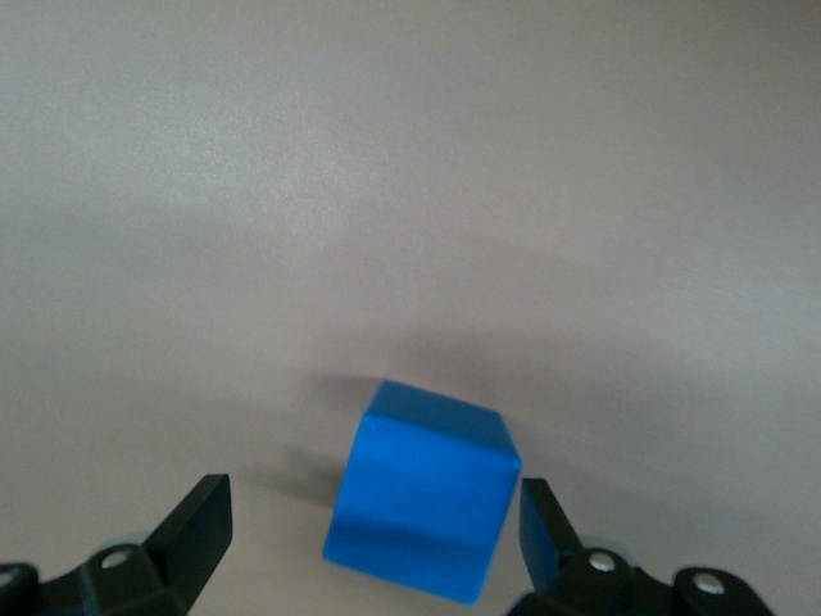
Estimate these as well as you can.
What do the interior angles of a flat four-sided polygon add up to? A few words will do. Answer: 360 degrees in total
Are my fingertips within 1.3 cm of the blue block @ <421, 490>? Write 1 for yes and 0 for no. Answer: 0
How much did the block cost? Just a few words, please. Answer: Can't tell from the photo
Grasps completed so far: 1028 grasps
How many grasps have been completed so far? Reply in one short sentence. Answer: 1028 grasps have been completed so far.
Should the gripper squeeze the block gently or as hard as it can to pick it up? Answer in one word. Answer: Gently
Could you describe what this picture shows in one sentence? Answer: A blue block sits on a plain, pale greyish surface between two black gripper fingers with silver screws.
